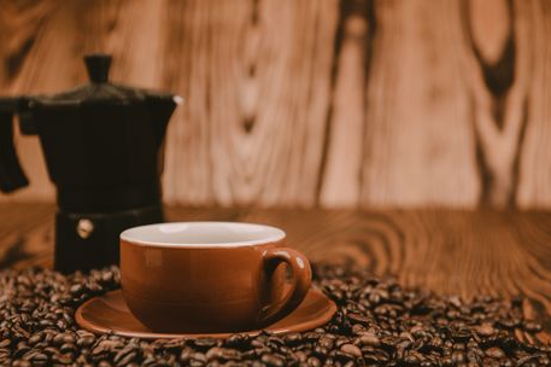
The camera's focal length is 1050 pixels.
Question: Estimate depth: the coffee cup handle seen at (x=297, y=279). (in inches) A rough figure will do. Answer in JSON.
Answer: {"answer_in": 23}

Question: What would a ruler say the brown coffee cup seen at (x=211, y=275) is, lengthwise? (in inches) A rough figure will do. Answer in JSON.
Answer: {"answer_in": 4}

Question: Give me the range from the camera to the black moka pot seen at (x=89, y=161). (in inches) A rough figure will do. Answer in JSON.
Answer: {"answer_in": 29}

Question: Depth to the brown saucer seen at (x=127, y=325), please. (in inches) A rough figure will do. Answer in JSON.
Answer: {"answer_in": 24}

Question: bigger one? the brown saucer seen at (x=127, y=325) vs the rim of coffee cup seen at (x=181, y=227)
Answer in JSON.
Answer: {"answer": "brown saucer"}

